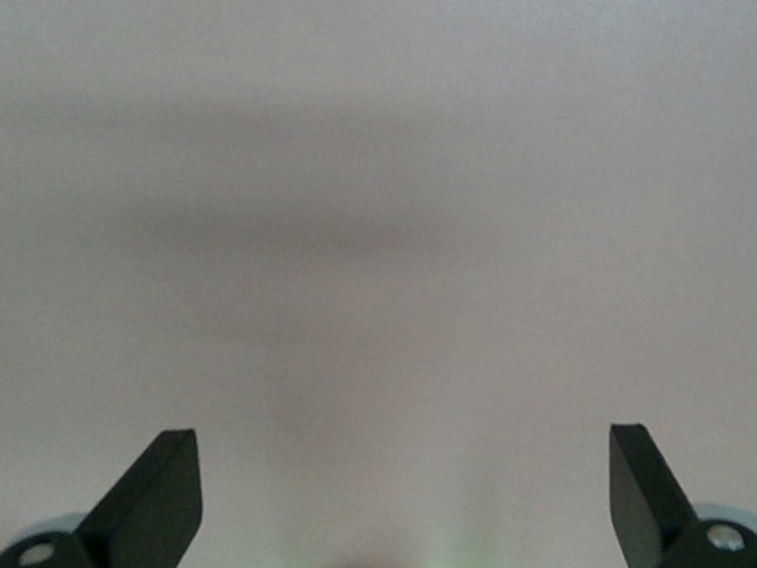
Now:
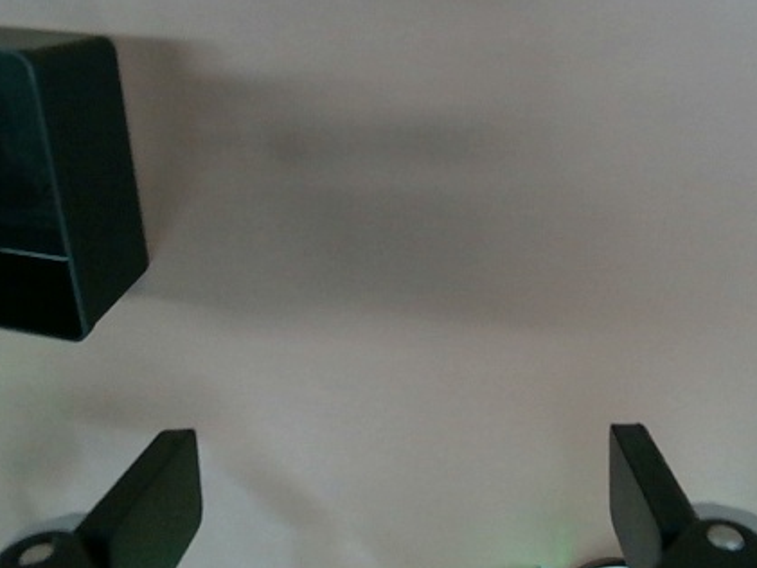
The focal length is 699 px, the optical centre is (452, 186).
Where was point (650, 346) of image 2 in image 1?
[366, 361]
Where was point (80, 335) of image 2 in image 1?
out of view
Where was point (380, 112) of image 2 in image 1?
[127, 144]
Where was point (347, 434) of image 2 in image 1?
[83, 469]
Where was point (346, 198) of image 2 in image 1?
[92, 224]
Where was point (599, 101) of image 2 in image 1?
[316, 141]
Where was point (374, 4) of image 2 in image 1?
[125, 49]
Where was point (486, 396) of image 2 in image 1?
[221, 419]
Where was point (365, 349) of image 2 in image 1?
[105, 376]
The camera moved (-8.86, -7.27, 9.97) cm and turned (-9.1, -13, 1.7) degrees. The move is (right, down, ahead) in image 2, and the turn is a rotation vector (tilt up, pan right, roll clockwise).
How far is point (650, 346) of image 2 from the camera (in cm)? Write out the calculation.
Match in image 1: (366, 361)
Lens distortion: small
With the camera's turn undone = (366, 361) rotated by (9.1, 13, -1.7) degrees = (529, 246)
Parallax in x = 529 - 650 = -121 px
Pixels from centre = 529 - 452 = 77 px
Depth = (focal length · move right - pixels from centre · move ahead) / parallax = (699 · (-8.86) - 77 · 9.97) / (-121) = (-6193.14 - 767.69) / (-121) = -6960.83 / (-121) = 57.5 cm
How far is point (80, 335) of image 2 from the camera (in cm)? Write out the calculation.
Match in image 1: out of view, so can't triangulate
Depth ≈ 57.6 cm
